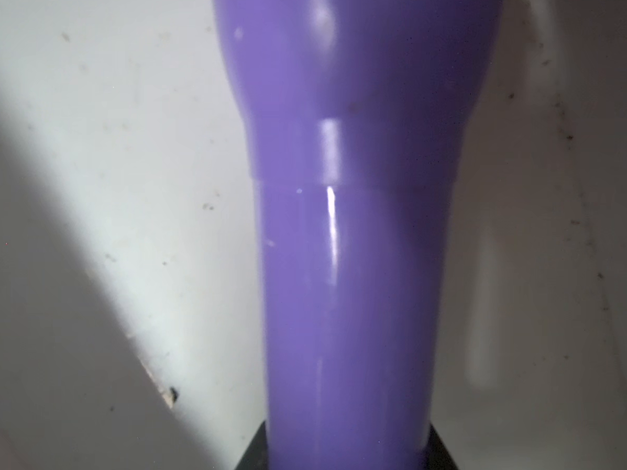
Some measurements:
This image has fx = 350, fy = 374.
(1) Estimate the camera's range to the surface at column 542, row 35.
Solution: The surface at column 542, row 35 sits about 9.0 cm away.
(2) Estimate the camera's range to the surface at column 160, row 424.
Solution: The surface at column 160, row 424 sits about 10.0 cm away.
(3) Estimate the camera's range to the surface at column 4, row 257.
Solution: The surface at column 4, row 257 sits about 8.8 cm away.
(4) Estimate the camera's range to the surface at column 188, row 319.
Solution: The surface at column 188, row 319 sits about 9.5 cm away.
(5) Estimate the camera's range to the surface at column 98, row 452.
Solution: The surface at column 98, row 452 sits about 10.0 cm away.
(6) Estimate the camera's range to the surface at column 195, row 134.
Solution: The surface at column 195, row 134 sits about 8.6 cm away.
